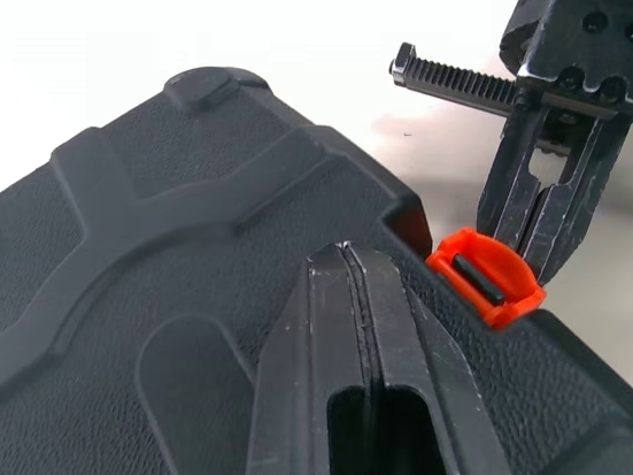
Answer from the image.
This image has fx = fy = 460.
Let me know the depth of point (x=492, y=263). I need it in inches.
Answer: I'd estimate 4.1in.
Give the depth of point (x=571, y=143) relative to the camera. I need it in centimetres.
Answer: Point (x=571, y=143) sits about 13.1cm away.
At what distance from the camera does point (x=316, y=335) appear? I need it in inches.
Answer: The depth is 2.6in.
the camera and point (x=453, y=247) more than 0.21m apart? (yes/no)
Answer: No
